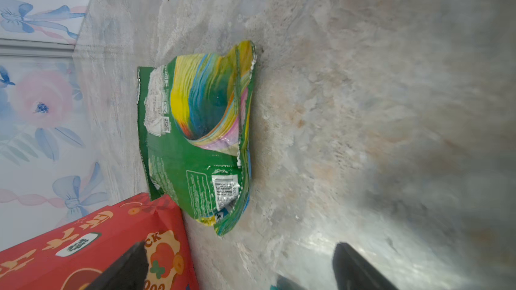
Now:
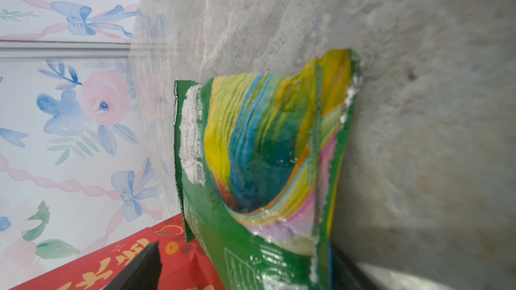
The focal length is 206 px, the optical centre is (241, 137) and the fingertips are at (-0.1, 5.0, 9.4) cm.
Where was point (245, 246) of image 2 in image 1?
[201, 160]
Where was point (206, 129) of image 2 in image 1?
[171, 91]
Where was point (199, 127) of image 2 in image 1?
[166, 91]
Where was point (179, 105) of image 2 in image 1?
[144, 84]
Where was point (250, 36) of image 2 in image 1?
[191, 34]
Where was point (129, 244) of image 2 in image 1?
[90, 217]
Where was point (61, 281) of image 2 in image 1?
[23, 251]
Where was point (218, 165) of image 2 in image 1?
[181, 112]
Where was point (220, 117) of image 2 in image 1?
[181, 81]
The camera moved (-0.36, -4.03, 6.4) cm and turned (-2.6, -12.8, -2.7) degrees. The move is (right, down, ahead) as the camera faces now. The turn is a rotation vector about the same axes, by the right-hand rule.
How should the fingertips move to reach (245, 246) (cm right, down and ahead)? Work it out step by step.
Match in image 1: (201, 160)
Lens distortion: small
Corrected for the turn = (201, 160) rotated by (2.6, 12.8, 2.7) degrees = (247, 149)
Parallax in y = 149 - 246 = -97 px
Pixels from centre = 149 - 137 = 12 px
Depth = (focal length * move down - pixels from centre * move ahead) / parallax = (206 * (-4.03) - 12 * 6.4) / (-97) = (-830.18 - 76.8) / (-97) = -906.98 / (-97) = 9.4 cm
Right of the camera: about 0.2 cm
Down from the camera: about 4.7 cm
From the fingertips = (right, down, depth) - fingertips = (0.2, 4.7, 9.4) - (-0.1, 5.0, 9.4) = (0.3, -0.3, 0.0) cm
Would closing now pinch that exact spot? yes
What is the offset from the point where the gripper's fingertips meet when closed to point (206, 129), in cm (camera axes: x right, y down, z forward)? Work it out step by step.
Match in image 1: (171, 91)
Lens distortion: small
Corrected for the turn = (171, 91) rotated by (2.6, 12.8, 2.7) degrees = (221, 81)
Parallax in y = 81 - 129 = -48 px
Pixels from centre = 81 - 137 = -56 px
Depth = (focal length * move down - pixels from centre * move ahead) / parallax = (206 * (-4.03) - (-56) * 6.4) / (-48) = (-830.18 - (-358.4)) / (-48) = -471.78 / (-48) = 9.8 cm
Right of the camera = (x - centre x) * depth / focal length = (206 - 241) * 9.8 / 206 = -1.7 cm
Down from the camera = (y - centre y) * depth / focal length = (129 - 137) * 9.8 / 206 = -0.4 cm
From the fingertips = (right, down, depth) - fingertips = (-1.7, -0.4, 9.8) - (-0.1, 5.0, 9.4) = (-1.6, -5.4, 0.4) cm
Would closing now pinch that exact spot? no
